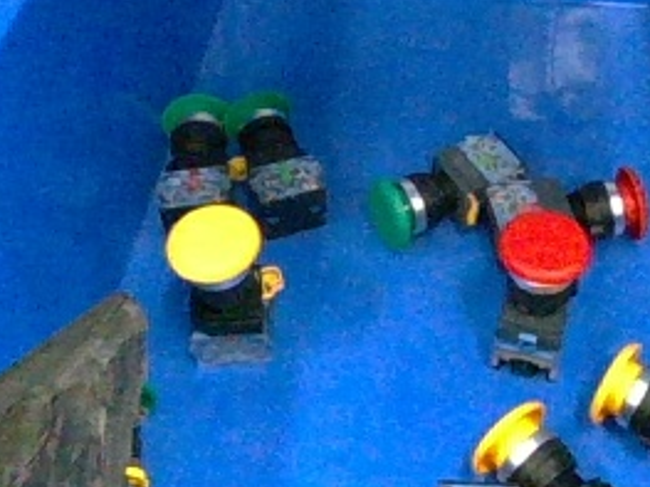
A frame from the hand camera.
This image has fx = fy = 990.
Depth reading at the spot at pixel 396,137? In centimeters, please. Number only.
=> 58.0
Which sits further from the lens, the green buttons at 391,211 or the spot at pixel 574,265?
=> green buttons at 391,211
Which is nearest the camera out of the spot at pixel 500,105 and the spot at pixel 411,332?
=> spot at pixel 411,332
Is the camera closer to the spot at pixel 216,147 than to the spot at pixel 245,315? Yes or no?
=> no
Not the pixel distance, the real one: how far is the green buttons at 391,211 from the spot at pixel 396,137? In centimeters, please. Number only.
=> 8.8
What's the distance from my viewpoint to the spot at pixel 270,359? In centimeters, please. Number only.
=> 47.2
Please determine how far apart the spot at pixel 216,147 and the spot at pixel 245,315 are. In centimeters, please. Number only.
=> 11.8
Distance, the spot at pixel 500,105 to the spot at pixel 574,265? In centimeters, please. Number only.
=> 19.7
